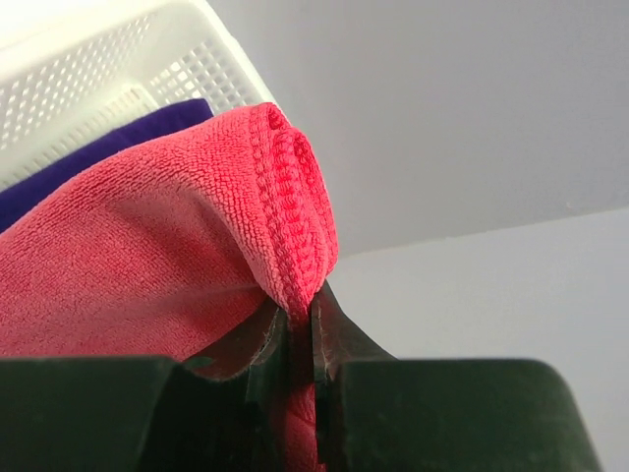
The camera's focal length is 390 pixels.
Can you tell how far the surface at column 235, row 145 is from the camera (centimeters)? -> 11.7 cm
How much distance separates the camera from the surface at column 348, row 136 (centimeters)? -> 42.8 cm
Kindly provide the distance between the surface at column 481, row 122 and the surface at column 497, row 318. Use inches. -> 7.2 in
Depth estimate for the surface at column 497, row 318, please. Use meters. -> 0.342 m
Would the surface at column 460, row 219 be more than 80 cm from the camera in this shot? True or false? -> false
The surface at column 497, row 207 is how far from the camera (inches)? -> 16.2 in
